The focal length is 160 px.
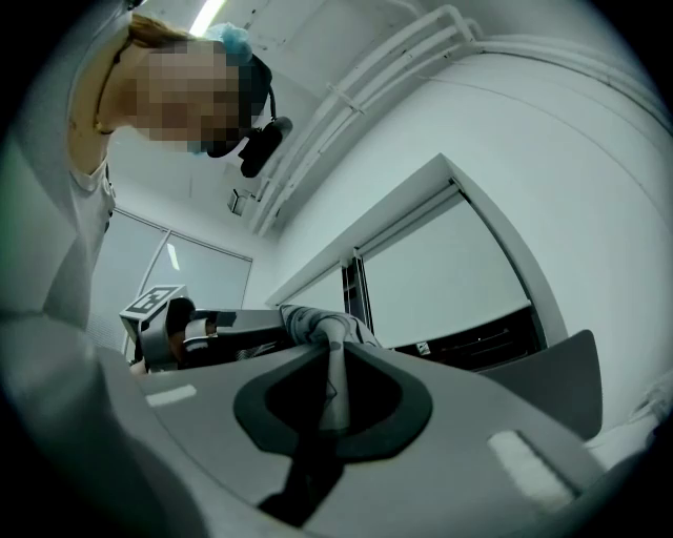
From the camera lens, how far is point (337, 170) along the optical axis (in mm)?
1341

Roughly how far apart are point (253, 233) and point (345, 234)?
1737 millimetres

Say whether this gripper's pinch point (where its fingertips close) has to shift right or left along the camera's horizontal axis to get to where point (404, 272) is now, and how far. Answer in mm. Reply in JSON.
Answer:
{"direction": "right", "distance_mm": 318}

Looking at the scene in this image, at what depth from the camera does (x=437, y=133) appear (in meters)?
0.56

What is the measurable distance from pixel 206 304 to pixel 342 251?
1582 millimetres

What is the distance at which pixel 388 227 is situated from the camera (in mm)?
877

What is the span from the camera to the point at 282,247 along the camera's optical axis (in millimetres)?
1900

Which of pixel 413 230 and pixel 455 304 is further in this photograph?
pixel 413 230

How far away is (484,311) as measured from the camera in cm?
43.3

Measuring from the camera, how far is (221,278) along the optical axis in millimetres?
1602

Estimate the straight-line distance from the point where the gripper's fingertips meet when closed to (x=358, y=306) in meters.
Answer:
0.84

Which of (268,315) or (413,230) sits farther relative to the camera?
(413,230)

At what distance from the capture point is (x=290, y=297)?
1.57 metres

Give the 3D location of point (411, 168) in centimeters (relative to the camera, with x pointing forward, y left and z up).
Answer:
(64.3, -33.3, 45.6)

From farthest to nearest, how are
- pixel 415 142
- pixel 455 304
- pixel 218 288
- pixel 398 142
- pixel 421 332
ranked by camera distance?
pixel 218 288, pixel 398 142, pixel 415 142, pixel 421 332, pixel 455 304

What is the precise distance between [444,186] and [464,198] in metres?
0.12

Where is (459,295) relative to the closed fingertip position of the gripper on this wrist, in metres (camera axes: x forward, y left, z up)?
(0.414, -0.459, -0.063)

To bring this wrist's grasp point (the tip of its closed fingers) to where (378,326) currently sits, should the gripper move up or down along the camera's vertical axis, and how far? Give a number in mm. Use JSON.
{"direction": "down", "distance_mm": 254}

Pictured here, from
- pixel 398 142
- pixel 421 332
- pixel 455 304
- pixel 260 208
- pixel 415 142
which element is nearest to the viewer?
pixel 455 304

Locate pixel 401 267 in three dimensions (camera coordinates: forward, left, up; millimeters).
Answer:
(770, -304, -9)

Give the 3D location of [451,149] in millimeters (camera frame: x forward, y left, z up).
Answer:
(492, -461, 483)

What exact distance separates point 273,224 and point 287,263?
1167 mm

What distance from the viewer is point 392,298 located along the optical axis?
749 millimetres

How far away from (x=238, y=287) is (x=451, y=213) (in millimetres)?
2095

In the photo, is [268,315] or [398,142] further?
[398,142]

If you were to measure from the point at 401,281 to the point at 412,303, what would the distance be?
0.411 ft

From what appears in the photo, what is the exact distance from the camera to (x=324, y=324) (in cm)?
10.6
